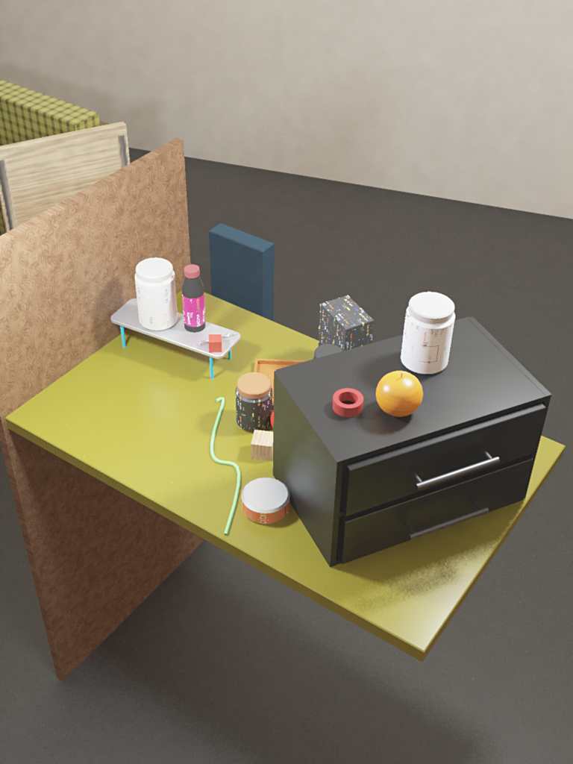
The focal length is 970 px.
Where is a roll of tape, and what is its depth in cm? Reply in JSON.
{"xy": [348, 408], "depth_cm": 152.3}
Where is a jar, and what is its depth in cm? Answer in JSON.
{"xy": [427, 333], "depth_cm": 155.8}
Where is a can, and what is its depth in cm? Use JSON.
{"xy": [265, 501], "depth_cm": 167.9}
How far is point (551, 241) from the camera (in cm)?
412.6
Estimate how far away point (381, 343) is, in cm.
168.3
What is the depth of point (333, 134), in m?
4.371
